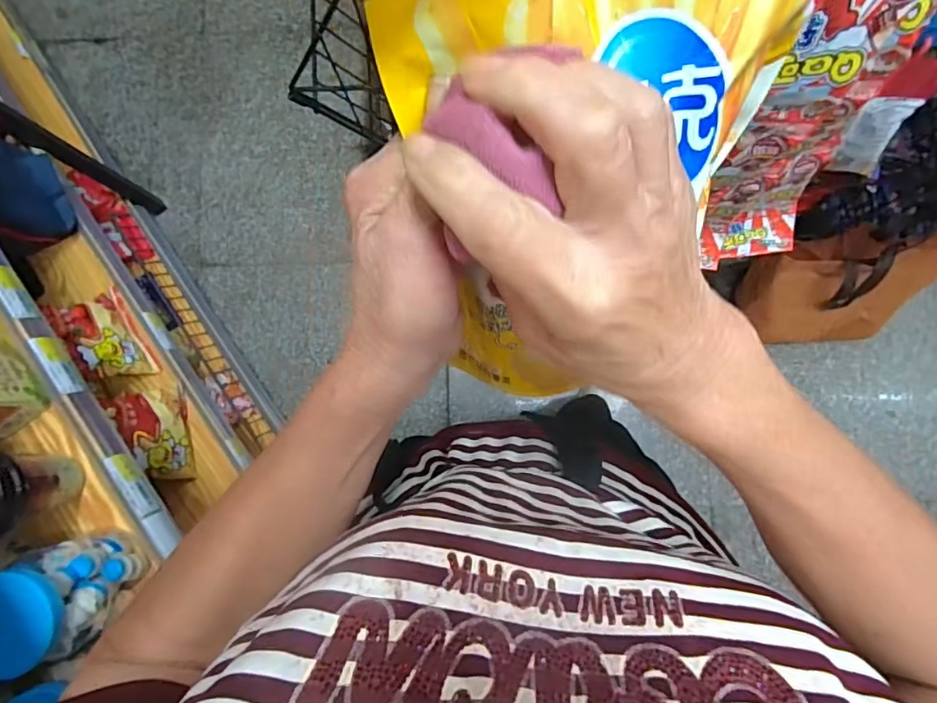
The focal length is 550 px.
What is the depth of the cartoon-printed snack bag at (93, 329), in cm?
89.8
